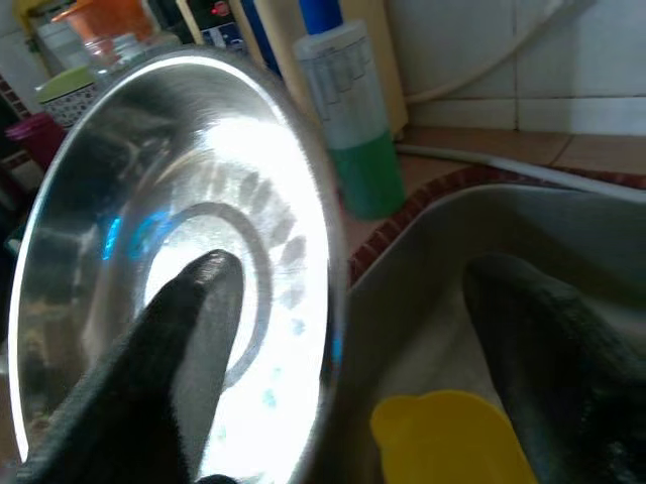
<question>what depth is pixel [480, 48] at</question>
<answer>approximately 0.413 m</answer>
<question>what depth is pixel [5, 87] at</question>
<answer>approximately 0.736 m</answer>
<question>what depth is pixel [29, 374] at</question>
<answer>approximately 0.166 m</answer>
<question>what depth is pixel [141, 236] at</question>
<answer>approximately 0.194 m</answer>
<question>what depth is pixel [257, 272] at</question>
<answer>approximately 0.152 m</answer>
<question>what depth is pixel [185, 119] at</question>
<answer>approximately 0.165 m</answer>
